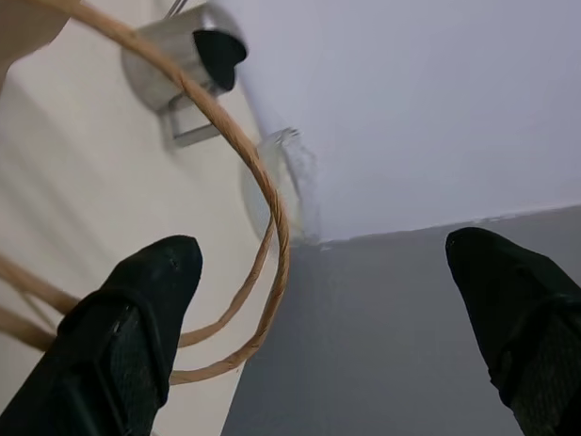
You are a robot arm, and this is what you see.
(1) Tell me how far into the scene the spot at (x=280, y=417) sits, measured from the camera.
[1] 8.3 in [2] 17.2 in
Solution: 2
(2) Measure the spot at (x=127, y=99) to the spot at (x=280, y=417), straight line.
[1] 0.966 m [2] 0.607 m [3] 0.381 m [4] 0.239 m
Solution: 3
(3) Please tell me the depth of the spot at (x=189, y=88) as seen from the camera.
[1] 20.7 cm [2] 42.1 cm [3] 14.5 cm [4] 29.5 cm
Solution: 3
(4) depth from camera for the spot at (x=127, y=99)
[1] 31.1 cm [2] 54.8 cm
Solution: 1
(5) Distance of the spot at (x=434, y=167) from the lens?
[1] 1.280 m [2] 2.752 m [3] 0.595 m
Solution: 3
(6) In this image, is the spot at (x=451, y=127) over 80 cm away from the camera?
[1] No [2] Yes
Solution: 1
